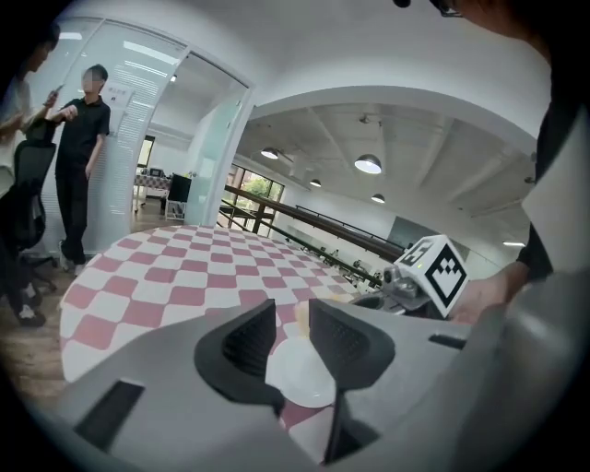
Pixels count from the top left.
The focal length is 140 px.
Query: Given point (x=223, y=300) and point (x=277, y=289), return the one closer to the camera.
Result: point (x=223, y=300)
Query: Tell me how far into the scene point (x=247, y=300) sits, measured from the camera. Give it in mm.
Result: around 339 mm
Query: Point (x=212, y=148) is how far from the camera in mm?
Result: around 1647 mm
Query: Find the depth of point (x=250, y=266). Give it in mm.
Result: around 505 mm
